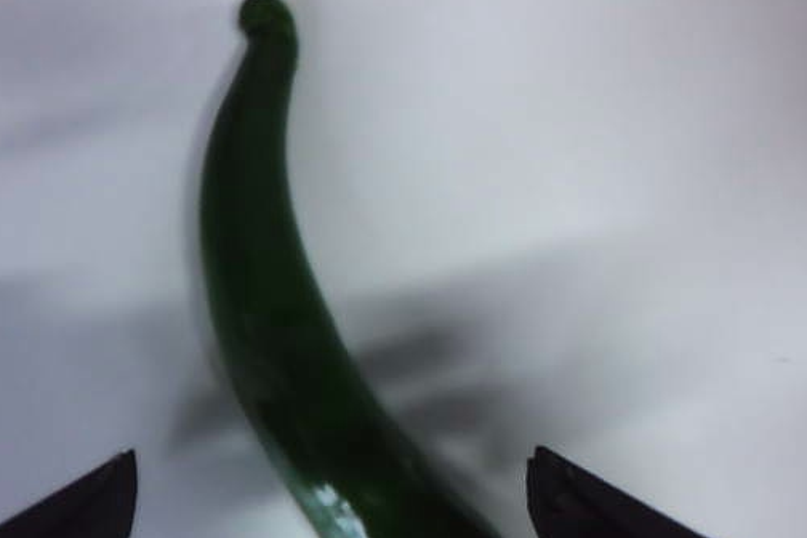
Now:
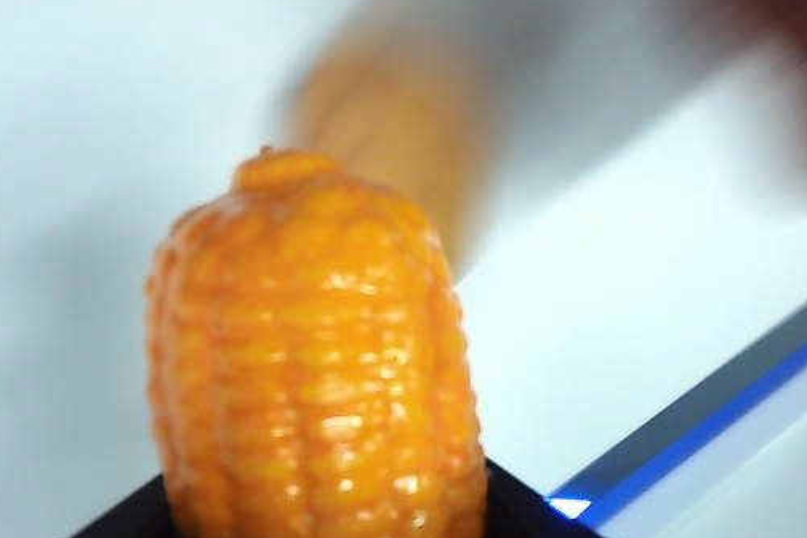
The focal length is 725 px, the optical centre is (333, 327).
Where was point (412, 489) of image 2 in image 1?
moved
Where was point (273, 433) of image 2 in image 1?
moved
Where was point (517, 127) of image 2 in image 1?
out of view
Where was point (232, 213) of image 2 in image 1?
moved
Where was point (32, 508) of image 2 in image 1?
out of view
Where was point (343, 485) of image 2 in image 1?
moved
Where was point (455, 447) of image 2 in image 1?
moved
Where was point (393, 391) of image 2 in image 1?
moved
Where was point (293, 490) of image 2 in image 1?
moved
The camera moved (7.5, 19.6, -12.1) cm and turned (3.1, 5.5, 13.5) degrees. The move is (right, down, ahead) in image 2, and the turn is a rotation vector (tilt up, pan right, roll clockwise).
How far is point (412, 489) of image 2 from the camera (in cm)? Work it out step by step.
In image 1: it moved, so can't triangulate
Estimated depth: about 9.3 cm
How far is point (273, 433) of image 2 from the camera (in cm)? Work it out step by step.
In image 1: it moved, so can't triangulate
Estimated depth: about 9.0 cm
